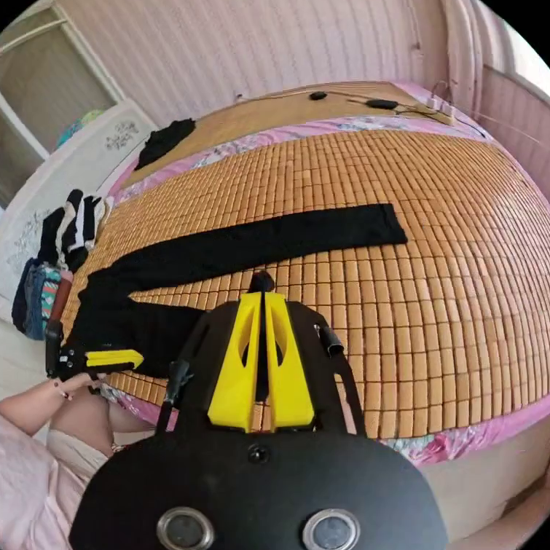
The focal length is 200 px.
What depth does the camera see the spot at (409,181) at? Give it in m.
0.443 m
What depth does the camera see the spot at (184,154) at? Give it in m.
0.983 m
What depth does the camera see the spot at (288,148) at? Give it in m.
0.666 m
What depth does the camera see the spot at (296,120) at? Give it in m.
0.808 m
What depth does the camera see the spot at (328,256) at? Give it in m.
0.392 m
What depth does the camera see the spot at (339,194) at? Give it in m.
0.477 m
